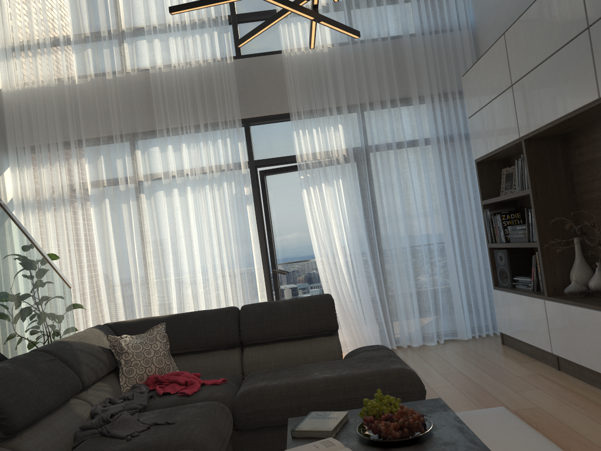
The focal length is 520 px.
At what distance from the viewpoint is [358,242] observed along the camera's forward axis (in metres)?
5.01

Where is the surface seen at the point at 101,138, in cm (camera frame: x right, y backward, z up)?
(-194, -508, 85)

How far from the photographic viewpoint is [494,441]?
262cm

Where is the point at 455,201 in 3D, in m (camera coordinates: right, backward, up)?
(1.52, -5.11, 0.23)

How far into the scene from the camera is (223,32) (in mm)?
5278

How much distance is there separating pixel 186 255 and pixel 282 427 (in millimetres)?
2701

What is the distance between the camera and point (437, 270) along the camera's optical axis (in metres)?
5.07

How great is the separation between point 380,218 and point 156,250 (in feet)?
7.21

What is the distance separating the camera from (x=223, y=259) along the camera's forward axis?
520cm

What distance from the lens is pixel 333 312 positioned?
3.45m

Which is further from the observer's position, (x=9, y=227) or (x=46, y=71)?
(x=46, y=71)

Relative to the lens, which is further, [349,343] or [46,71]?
[46,71]

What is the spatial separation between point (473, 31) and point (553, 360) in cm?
331

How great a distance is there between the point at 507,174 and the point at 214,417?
3.50 meters

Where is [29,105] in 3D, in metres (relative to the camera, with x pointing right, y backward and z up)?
(-2.69, -5.16, 1.19)

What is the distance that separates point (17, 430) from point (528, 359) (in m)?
3.57

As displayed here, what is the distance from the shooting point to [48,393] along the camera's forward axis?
2.31 meters

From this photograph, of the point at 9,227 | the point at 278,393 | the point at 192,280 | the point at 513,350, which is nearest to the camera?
the point at 278,393

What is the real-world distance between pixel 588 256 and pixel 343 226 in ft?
7.16

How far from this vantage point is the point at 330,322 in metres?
3.39

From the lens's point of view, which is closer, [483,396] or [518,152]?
[483,396]

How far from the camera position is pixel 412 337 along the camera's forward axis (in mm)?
5013

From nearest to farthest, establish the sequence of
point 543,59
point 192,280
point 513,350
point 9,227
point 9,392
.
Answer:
point 9,392 < point 9,227 < point 543,59 < point 513,350 < point 192,280
